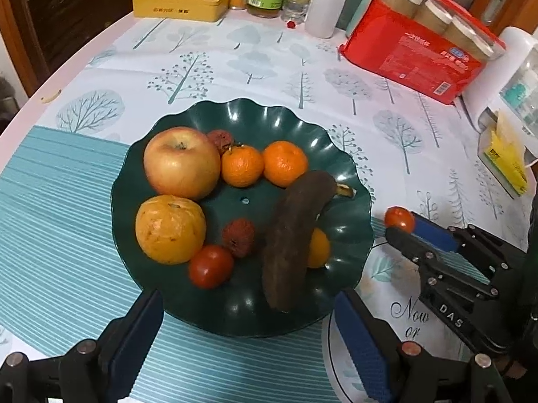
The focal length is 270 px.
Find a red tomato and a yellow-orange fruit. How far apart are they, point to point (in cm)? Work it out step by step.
Red tomato: at (211, 267), depth: about 20.1 cm
Yellow-orange fruit: at (170, 230), depth: about 18.4 cm
Difference across the image: about 3.8 cm
Depth difference = 20.1 - 18.4 = 1.7 cm
Straight-line distance = sqrt(difference across the image^2 + depth difference^2) = sqrt(3.8^2 + 1.7^2) = 4.2 cm
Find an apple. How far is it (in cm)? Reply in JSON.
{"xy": [182, 162], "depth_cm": 19.9}
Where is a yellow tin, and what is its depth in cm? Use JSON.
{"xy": [181, 2], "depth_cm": 38.4}
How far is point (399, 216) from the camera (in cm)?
21.2
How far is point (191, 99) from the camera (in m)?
0.31
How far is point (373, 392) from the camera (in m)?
0.07
